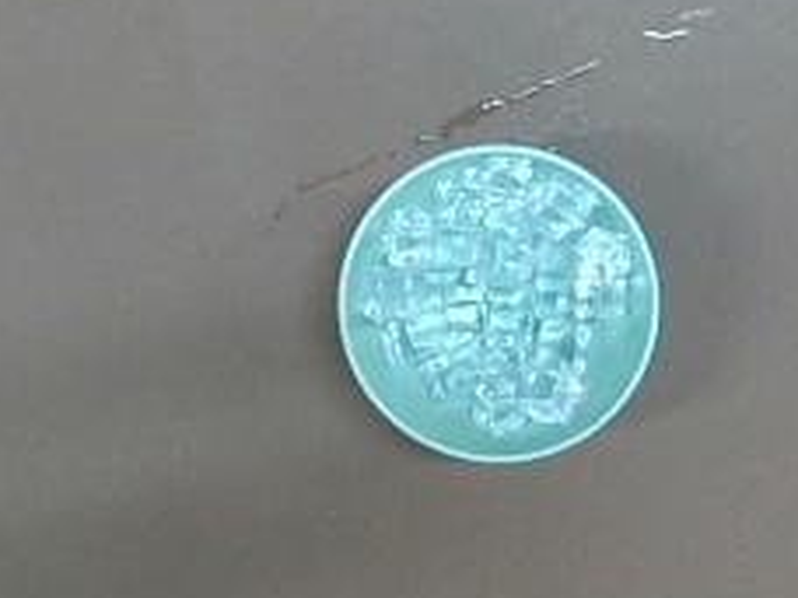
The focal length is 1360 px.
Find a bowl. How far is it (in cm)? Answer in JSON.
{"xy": [495, 305], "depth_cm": 59.2}
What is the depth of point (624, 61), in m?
0.61
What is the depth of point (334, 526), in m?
0.63
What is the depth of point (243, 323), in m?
0.62
